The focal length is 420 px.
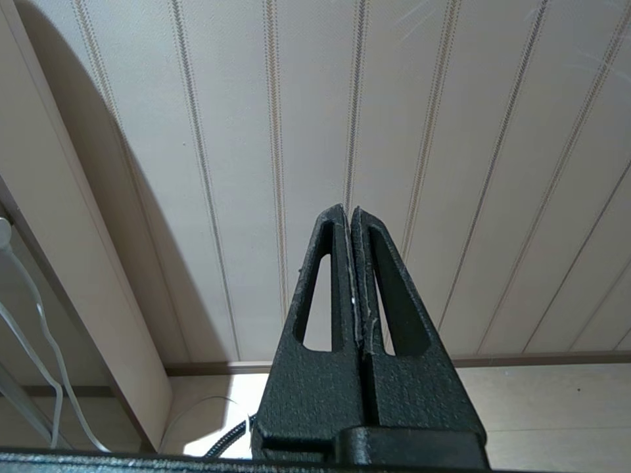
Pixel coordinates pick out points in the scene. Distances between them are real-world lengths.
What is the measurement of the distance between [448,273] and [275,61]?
1.662ft

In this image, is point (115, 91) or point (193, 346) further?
point (193, 346)

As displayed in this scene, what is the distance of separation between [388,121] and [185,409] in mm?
851

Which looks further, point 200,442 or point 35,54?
point 200,442

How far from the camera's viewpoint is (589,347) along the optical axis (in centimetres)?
95.0

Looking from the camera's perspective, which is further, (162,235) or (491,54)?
(162,235)

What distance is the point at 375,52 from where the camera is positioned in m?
0.57

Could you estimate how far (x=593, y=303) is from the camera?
854 mm

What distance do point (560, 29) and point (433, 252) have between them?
0.40 m

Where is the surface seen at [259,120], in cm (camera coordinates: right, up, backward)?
(-8.4, 17.5, -64.4)

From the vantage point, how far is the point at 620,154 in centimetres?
63.7

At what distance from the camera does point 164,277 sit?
905 millimetres

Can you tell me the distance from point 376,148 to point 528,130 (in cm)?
22.0

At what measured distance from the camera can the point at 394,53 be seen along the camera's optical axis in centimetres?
56.8

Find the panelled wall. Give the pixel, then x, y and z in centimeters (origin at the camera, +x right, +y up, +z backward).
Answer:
[479,131], at (24.1, 15.5, -63.2)

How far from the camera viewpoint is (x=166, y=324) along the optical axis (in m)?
1.01

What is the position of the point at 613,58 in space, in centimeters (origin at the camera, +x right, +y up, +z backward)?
(38.2, 22.9, -55.0)

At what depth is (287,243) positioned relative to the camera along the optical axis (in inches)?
31.97
